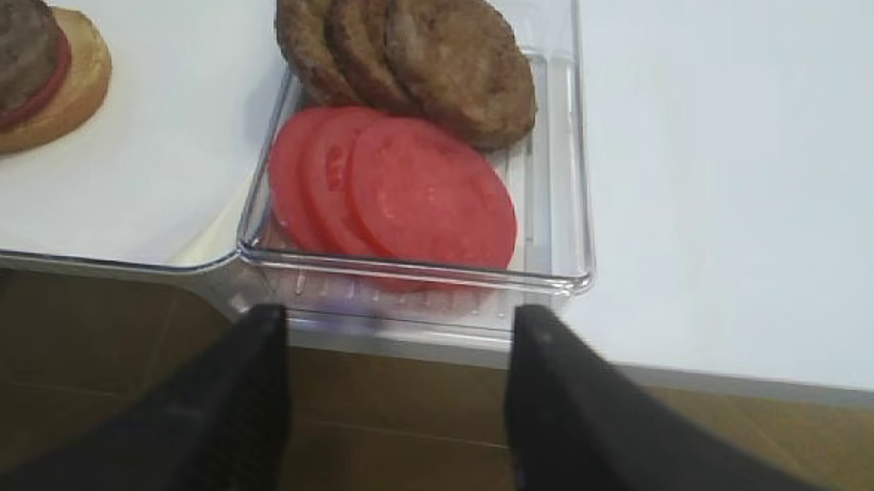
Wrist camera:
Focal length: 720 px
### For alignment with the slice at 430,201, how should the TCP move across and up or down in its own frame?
Right by 13 mm, down by 41 mm

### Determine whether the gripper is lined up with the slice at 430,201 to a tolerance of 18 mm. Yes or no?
No

